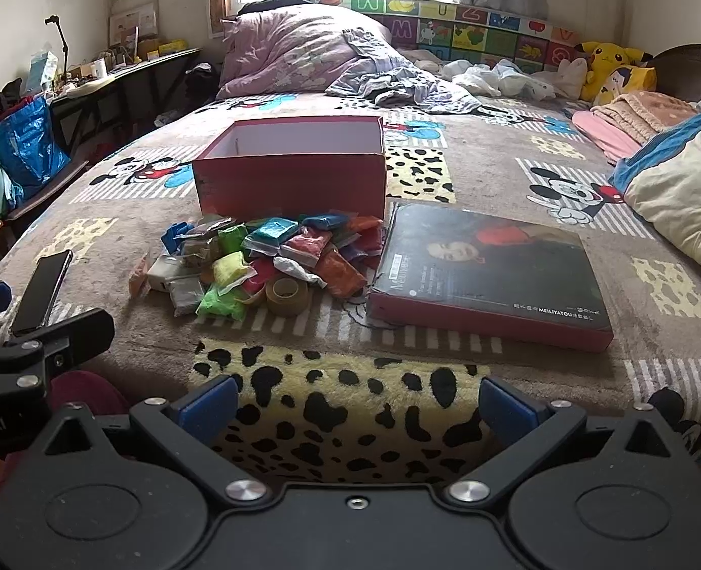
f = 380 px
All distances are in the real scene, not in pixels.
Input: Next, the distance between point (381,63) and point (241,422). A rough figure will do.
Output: 135 cm
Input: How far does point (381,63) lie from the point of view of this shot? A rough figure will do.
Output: 125 cm
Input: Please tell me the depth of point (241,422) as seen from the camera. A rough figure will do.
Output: 35 cm
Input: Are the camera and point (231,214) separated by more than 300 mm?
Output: yes
